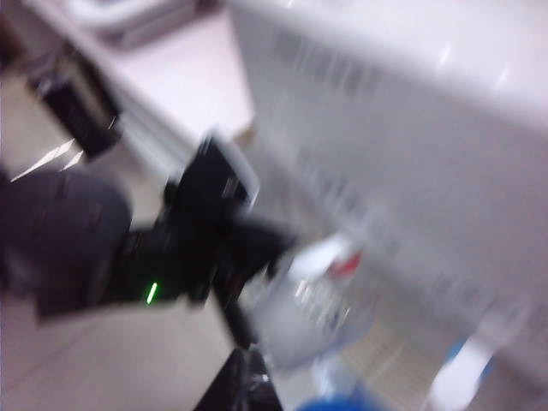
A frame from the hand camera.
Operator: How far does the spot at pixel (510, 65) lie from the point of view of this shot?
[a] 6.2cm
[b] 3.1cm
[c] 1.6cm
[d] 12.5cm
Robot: d
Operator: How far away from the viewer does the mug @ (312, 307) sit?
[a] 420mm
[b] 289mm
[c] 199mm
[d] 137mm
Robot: b
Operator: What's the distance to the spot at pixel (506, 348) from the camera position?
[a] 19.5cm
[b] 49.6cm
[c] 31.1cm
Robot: a
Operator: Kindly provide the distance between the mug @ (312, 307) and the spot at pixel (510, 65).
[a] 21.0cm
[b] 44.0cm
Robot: a
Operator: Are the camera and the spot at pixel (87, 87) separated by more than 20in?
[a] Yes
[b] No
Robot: a
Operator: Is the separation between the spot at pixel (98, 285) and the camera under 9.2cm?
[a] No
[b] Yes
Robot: a
